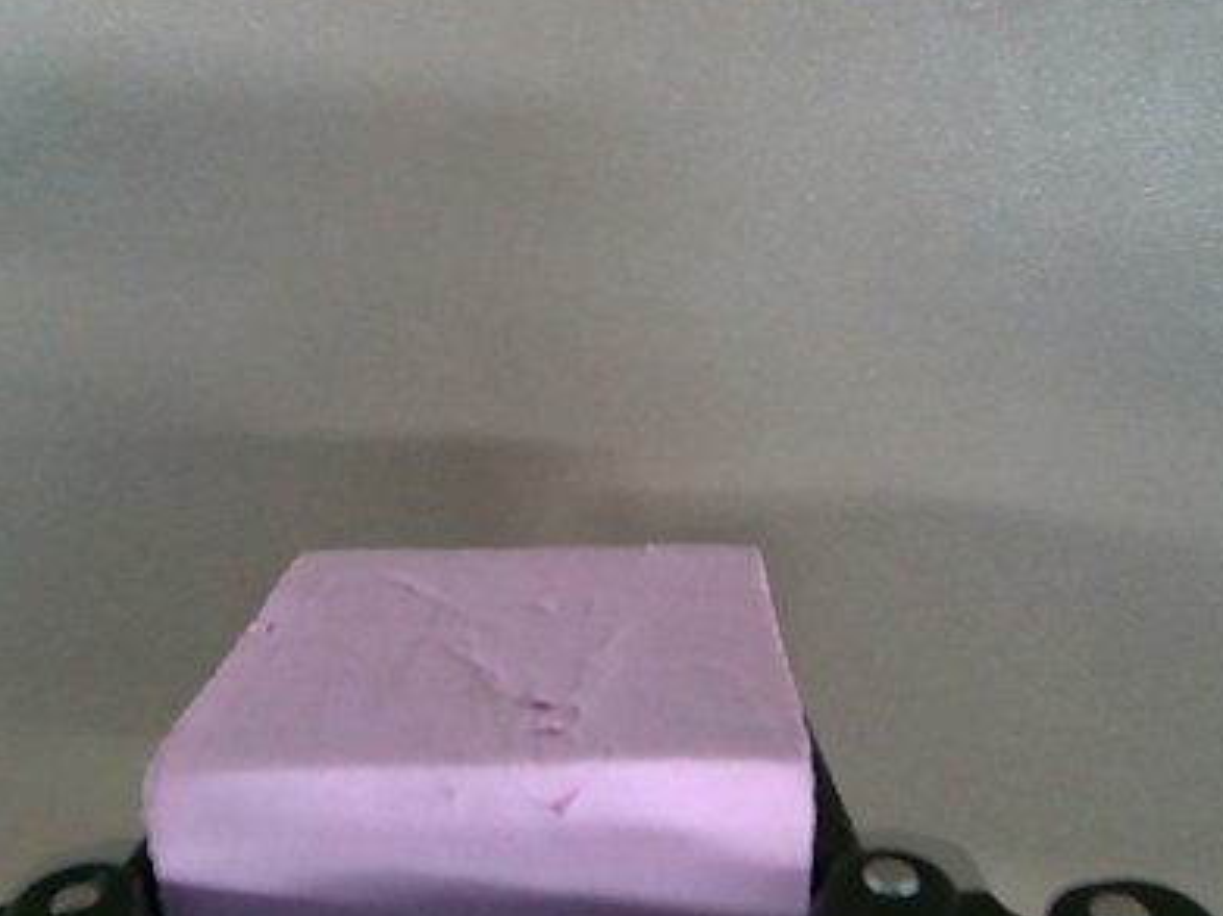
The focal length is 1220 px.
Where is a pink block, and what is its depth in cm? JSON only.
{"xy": [480, 805], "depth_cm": 10.7}
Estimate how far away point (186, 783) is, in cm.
10.8
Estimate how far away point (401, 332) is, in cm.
23.0
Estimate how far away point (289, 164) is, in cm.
22.7
